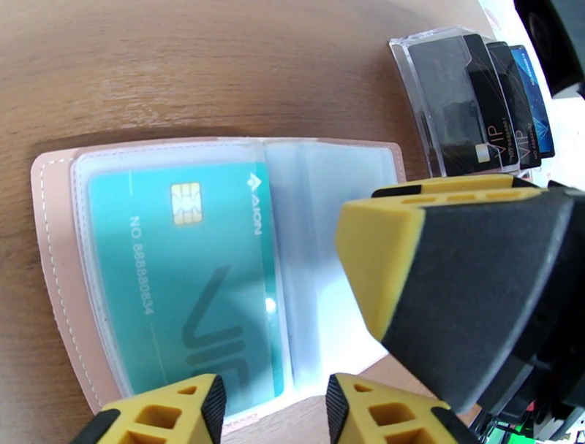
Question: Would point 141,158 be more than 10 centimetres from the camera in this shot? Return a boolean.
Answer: False

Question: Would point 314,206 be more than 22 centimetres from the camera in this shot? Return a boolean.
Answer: False

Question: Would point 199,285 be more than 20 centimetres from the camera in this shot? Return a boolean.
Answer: False

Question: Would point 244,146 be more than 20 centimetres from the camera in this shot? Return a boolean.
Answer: False

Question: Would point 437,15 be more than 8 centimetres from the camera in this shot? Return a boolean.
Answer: True

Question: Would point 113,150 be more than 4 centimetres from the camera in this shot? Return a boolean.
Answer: True

